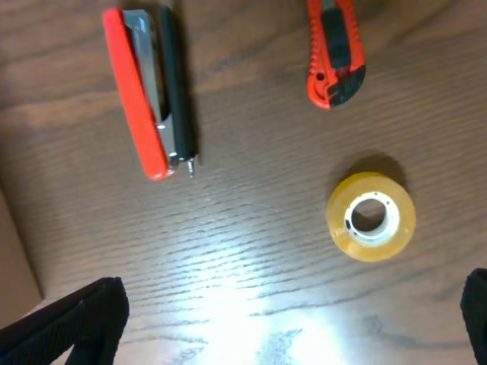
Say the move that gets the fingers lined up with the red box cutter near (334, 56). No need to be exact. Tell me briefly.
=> You'd go 0.03 metres right and 0.06 metres up.
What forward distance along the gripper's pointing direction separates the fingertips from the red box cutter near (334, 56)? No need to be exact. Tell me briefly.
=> Roughly 0.14 metres ahead of the tips.
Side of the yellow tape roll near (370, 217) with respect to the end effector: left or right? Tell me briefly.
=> It's right for the yellow tape roll near (370, 217).
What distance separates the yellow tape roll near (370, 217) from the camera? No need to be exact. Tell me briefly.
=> Approximately 0.22 metres.
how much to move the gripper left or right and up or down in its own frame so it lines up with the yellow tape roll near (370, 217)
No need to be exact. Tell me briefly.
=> The gripper should go 0.06 metres right and 0.04 metres down.
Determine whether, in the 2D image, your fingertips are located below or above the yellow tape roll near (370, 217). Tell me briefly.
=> In the 2D image, the fingertips are below the yellow tape roll near (370, 217).
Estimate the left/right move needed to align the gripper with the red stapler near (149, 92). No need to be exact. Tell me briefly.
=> Approximately 0.08 metres left.
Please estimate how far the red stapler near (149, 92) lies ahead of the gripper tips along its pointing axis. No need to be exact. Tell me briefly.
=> 0.13 metres from the fingertips.
